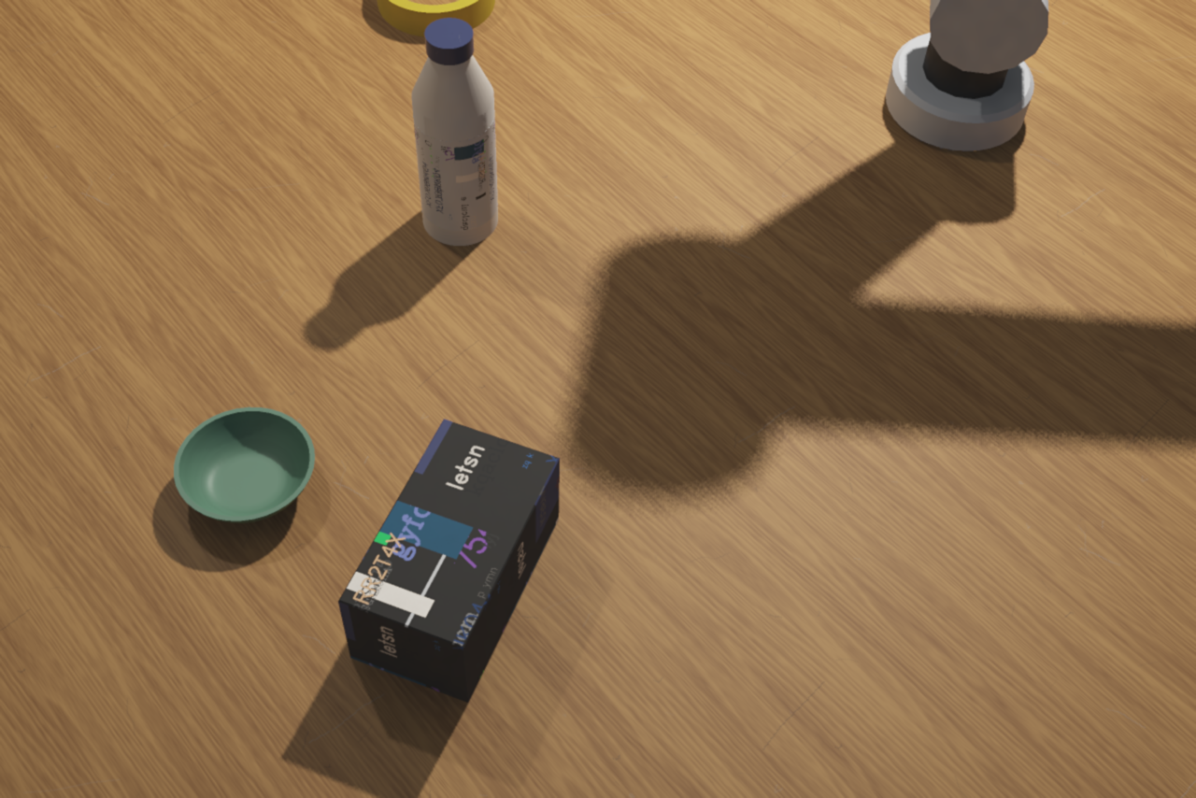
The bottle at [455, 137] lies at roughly 94.0 cm from the camera.
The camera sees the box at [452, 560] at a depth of 78.8 cm.
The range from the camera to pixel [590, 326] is 97.7 cm.
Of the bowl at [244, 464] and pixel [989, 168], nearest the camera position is the bowl at [244, 464].
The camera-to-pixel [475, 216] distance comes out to 100.0 cm.
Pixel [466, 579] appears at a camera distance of 78.1 cm.
